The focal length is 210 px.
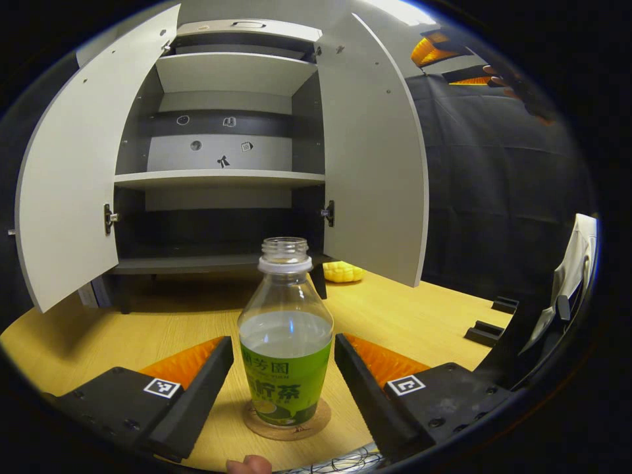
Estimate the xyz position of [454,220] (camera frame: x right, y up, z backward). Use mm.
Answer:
(825, 108, -1044)

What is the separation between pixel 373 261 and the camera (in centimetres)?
34.8

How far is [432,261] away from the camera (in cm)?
114.8

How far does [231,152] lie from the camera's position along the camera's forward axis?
1.928ft

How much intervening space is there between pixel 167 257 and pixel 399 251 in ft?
1.51

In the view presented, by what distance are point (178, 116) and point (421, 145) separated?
70.4 centimetres

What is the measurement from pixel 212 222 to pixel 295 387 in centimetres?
57.6

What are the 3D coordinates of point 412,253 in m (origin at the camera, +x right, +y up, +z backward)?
(0.139, -0.026, -0.278)

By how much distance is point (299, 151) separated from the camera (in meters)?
0.61

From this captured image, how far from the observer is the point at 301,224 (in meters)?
0.59

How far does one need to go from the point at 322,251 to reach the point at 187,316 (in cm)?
35.0

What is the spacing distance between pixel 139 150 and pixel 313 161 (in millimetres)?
494

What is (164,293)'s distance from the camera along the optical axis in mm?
440

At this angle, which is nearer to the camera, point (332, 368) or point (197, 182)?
point (332, 368)

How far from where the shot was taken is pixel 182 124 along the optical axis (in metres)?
0.49

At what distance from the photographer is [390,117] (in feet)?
0.89

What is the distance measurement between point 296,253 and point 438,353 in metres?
0.36

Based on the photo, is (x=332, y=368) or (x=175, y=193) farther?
(x=175, y=193)

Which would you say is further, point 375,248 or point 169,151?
point 169,151

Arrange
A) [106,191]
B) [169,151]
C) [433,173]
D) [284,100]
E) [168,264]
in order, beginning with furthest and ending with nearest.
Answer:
[433,173] > [284,100] > [169,151] > [168,264] > [106,191]

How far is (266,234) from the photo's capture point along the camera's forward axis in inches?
26.17

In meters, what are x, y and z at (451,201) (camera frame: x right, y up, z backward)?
(0.819, 0.238, -1.048)

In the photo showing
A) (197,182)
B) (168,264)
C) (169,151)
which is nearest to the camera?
(168,264)
